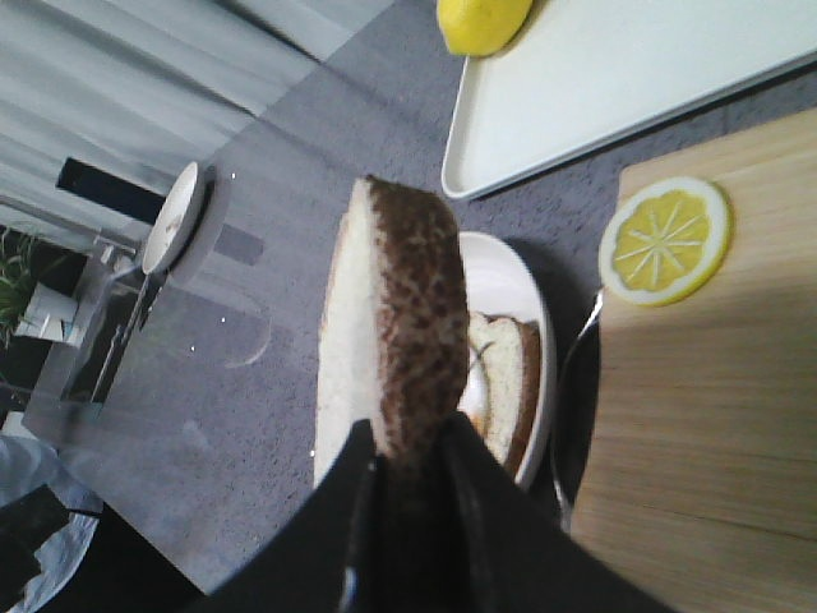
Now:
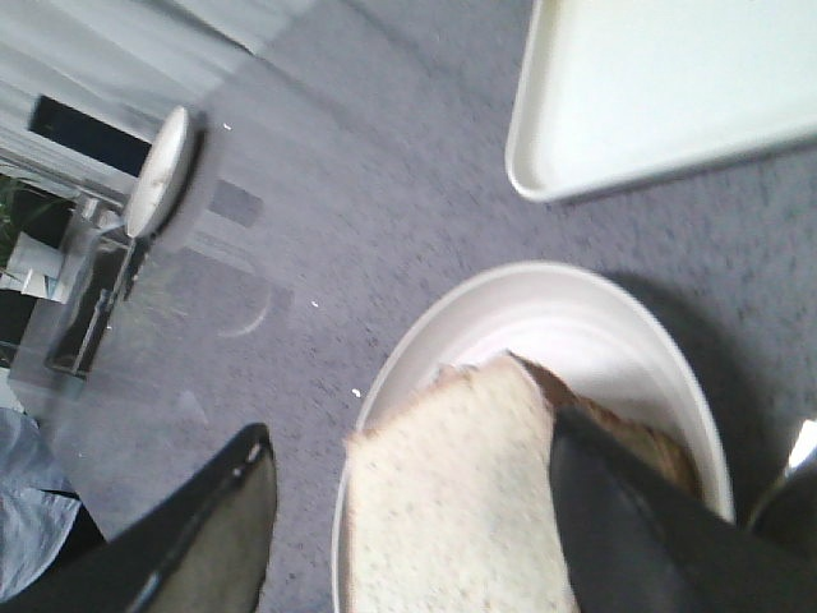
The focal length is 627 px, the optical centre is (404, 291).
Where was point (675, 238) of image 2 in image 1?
[542, 211]
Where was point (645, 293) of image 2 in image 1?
[522, 246]
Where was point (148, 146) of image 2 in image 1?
[162, 197]
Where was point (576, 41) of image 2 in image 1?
[490, 92]
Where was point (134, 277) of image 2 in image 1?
[149, 309]
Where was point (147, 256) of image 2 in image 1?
[161, 289]
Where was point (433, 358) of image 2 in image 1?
hidden
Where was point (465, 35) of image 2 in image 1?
[420, 92]
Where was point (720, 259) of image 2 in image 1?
[565, 220]
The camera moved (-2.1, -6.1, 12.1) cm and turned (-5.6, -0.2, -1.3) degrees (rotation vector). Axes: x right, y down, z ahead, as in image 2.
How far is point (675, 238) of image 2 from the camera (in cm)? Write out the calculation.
Same point in image 1: (542, 211)
Lens distortion: small
With the camera's turn undone = (542, 211) rotated by (5.6, 0.2, 1.3) degrees = (549, 151)
Shift in x = 549 − 675 = -126 px
Pixels from centre = 549 − 404 = 145 px
Depth = (focal length × move right − pixels from centre × move ahead) ÷ shift = (627 × (-2.1) − 145 × 12.1) ÷ (-126) = (-1316.7 − 1754.5) ÷ (-126) = -3071.2 ÷ (-126) = 24.4 cm
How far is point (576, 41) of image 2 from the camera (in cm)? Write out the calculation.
Same point in image 1: (490, 92)
Lens distortion: small
With the camera's turn undone = (490, 92) rotated by (5.6, 0.2, 1.3) degrees = (501, 24)
Shift in x = 501 − 576 = -75 px
Pixels from centre = 501 − 404 = 97 px
Depth = (focal length × move right − pixels from centre × move ahead) ÷ shift = (627 × (-2.1) − 97 × 12.1) ÷ (-75) = (-1316.7 − 1173.7) ÷ (-75) = -2490.4 ÷ (-75) = 33.2 cm
